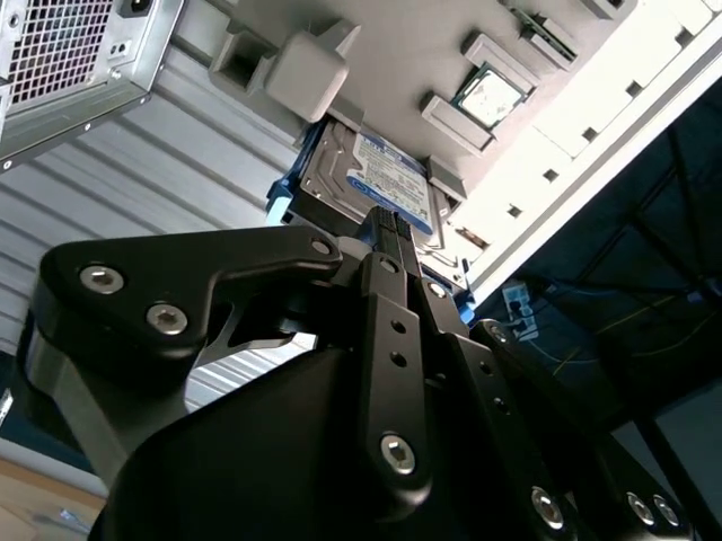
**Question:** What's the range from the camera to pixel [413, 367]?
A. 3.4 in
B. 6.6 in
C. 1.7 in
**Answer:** A

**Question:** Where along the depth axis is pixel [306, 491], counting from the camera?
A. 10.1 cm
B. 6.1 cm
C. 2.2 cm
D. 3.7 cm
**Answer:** B

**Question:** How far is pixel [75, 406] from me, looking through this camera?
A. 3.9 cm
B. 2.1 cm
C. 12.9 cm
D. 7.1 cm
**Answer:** D

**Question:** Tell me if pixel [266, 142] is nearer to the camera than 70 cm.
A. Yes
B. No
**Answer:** A

